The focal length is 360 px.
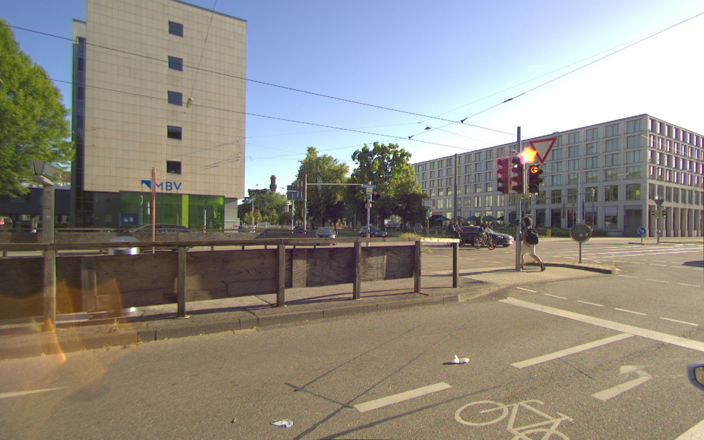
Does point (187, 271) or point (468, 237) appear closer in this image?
point (187, 271)

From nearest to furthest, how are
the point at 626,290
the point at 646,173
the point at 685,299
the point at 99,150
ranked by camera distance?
1. the point at 685,299
2. the point at 626,290
3. the point at 99,150
4. the point at 646,173

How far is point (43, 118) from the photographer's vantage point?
1055 inches

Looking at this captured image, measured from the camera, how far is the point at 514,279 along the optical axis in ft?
30.3

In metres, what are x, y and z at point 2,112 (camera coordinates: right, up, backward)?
(-21.17, 6.37, -21.72)

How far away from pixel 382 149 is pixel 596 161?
47.5 meters

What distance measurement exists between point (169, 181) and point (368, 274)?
100 feet

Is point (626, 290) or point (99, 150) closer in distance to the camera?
point (626, 290)

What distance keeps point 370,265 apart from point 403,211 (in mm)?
55663

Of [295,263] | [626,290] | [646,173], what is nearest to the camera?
[295,263]

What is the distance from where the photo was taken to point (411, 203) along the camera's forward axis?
2304 inches

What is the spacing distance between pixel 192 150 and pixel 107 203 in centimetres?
887

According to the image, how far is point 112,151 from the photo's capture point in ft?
109

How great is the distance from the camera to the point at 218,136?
1490 inches

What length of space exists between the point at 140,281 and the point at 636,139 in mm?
89296

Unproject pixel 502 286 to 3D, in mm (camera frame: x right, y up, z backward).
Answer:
(3454, -1428, -8439)

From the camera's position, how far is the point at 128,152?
111ft

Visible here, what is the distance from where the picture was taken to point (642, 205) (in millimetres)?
69760

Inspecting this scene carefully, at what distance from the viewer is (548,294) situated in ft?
25.1

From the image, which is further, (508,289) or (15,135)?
(15,135)

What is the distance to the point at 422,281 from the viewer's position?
8617mm

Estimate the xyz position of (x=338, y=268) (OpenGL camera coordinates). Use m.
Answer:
(-0.28, -0.79, -6.38)

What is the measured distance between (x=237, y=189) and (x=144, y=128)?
1008 centimetres
